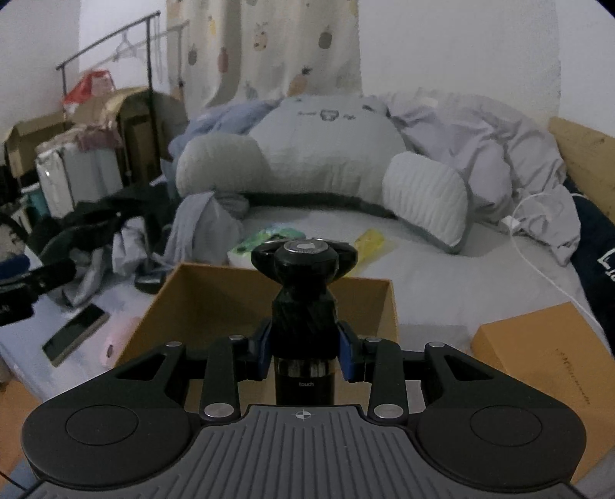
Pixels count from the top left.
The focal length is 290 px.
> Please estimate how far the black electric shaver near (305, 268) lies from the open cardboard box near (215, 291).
32.5 centimetres
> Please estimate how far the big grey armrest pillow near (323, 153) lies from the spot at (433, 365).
66.9 centimetres
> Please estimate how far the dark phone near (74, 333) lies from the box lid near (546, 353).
78.3 centimetres
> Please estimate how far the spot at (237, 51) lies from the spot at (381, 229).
121.5 centimetres
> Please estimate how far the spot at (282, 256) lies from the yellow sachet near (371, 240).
50.7 centimetres
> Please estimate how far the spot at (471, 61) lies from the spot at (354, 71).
57.2 centimetres
